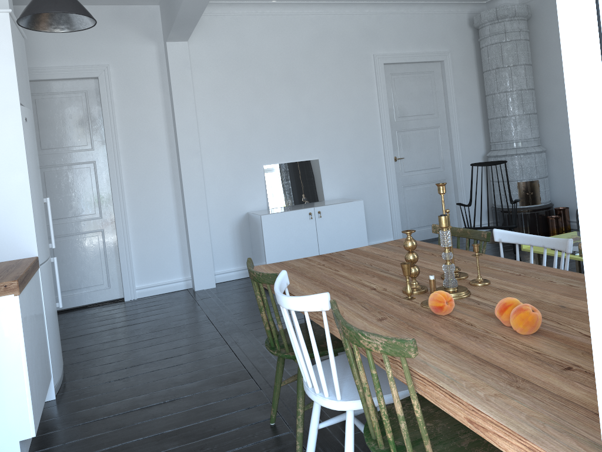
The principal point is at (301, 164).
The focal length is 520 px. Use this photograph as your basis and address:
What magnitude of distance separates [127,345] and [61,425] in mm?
1194

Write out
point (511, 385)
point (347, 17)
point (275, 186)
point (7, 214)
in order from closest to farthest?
1. point (511, 385)
2. point (7, 214)
3. point (275, 186)
4. point (347, 17)

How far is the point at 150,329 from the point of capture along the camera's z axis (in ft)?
14.3

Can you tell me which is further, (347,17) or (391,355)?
(347,17)

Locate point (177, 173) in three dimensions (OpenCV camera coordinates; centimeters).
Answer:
(-135, 10, 565)

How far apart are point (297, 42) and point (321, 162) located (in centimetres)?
146

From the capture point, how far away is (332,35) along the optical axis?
635cm

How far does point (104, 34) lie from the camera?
5.42 meters

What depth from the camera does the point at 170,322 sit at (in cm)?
449

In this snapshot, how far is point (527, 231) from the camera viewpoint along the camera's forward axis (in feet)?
21.4

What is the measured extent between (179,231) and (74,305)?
1.27 meters

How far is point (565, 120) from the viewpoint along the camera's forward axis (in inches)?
255

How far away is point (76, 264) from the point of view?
532 centimetres

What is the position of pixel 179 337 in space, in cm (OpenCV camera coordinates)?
(-95, 135, 405)

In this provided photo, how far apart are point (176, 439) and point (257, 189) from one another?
3.60 meters

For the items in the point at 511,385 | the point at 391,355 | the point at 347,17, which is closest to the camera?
the point at 511,385

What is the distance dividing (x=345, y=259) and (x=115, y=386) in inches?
66.8

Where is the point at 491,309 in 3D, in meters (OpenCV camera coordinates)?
(0.65, 0.49, 1.76)

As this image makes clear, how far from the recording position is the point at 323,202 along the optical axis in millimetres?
9512

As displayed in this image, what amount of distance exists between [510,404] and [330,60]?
18.1ft

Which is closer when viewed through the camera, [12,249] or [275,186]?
[12,249]

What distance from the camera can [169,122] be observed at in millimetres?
5635

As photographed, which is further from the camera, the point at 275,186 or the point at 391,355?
the point at 275,186
